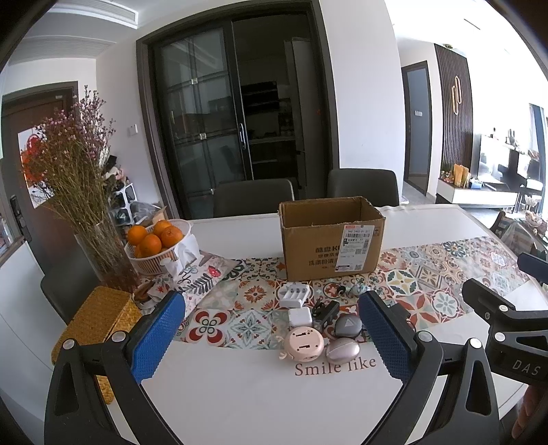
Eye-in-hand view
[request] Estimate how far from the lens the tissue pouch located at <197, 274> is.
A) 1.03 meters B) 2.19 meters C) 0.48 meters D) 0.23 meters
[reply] C
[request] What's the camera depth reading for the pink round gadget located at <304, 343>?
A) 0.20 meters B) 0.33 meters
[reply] B
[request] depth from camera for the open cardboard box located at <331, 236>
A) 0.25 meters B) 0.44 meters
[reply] B
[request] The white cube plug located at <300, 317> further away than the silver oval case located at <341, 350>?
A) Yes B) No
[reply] A
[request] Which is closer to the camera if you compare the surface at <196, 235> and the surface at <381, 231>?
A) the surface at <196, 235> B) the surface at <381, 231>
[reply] B
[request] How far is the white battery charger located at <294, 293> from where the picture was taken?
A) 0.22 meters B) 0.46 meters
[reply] B
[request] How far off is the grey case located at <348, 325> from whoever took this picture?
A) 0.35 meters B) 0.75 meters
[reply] A
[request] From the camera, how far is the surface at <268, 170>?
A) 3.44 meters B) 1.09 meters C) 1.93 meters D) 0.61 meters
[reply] C
